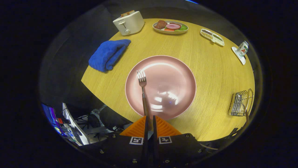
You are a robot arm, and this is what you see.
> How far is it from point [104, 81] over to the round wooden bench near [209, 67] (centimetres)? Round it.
40 cm
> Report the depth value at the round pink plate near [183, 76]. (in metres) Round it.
0.21 m
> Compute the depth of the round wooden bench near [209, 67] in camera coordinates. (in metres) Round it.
0.21 m
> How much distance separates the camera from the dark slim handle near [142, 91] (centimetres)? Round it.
21 cm
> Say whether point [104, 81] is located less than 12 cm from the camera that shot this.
no
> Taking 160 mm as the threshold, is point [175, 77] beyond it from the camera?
yes
